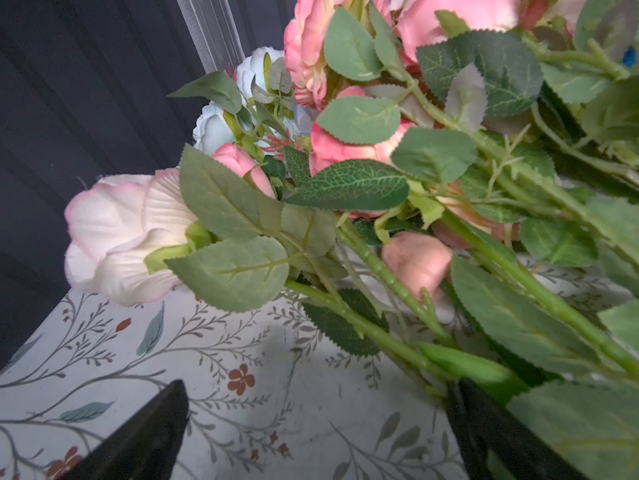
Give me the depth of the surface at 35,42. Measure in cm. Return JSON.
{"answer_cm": 21.5}
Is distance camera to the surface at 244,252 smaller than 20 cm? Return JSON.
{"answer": true}
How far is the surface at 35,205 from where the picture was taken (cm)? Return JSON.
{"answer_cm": 22.6}
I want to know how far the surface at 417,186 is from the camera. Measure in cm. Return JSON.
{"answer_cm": 11.9}
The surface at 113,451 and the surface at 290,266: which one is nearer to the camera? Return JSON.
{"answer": "surface at 113,451"}
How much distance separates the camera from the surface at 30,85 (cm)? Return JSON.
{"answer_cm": 21.5}
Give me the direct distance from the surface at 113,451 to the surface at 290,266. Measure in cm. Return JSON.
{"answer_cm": 8.5}
